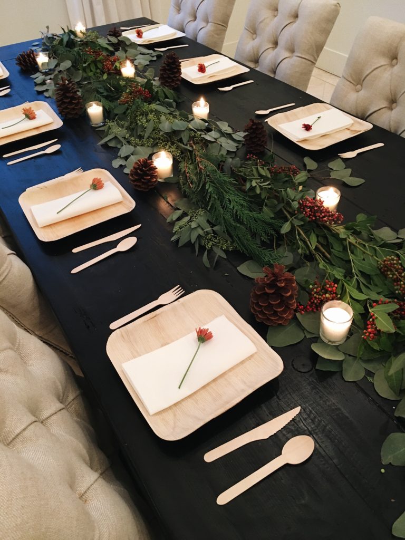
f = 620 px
Give me the depth of the wooden knife located at column 252, row 434.
A. 44 centimeters B. 85 centimeters
=> B
Measure the wooden spoon located at column 288, row 455 for me, longest side.
A. 15 centimeters B. 6 centimeters C. 4 centimeters D. 10 centimeters
=> A
Please tell me how long the wooden knife located at column 252, row 434 is.
A. 15 centimeters B. 9 centimeters
=> A
Tell me how wide the pine cone located at column 274, row 296 is.
A. 5 centimeters B. 7 centimeters
=> B
How wide must the gripper open to fit around the wooden charger plate located at column 211, row 391?
A. 11 centimeters B. 24 centimeters C. 5 centimeters
=> B
